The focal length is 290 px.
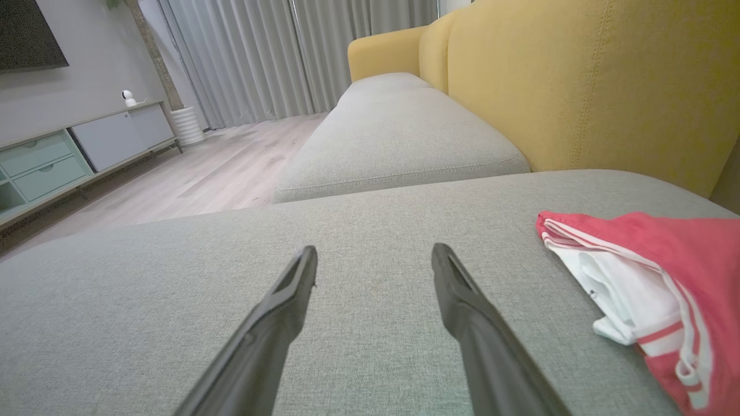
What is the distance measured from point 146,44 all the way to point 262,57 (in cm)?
108.9

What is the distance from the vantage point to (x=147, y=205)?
162.4 centimetres

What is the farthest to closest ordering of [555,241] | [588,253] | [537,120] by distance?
1. [537,120]
2. [555,241]
3. [588,253]

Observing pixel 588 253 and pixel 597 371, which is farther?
pixel 588 253

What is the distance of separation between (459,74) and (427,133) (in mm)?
677

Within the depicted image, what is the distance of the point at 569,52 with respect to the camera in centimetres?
44.4

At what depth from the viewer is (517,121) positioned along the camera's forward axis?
0.638 meters

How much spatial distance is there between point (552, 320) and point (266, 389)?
0.190 m

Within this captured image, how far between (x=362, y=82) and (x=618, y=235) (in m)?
2.236

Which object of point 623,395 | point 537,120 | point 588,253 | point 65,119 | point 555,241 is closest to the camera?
point 623,395

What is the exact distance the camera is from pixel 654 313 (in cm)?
15.4

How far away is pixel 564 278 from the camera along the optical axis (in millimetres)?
214

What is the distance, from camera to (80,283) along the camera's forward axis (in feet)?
1.023

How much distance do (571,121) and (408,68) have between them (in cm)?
228.3

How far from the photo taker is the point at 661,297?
6.23 inches

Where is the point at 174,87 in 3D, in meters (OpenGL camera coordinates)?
(-1.999, 1.467, -2.836)

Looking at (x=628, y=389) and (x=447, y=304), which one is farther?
(x=628, y=389)

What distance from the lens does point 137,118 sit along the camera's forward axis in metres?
2.220

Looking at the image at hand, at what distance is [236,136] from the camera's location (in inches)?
119.61

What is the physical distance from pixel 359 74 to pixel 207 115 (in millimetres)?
2168

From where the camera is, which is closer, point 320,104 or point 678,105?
point 678,105

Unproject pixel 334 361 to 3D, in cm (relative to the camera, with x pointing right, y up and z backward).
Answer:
(-2.3, -8.4, -18.3)

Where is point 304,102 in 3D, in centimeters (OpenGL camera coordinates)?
(-80.1, 156.1, -343.8)
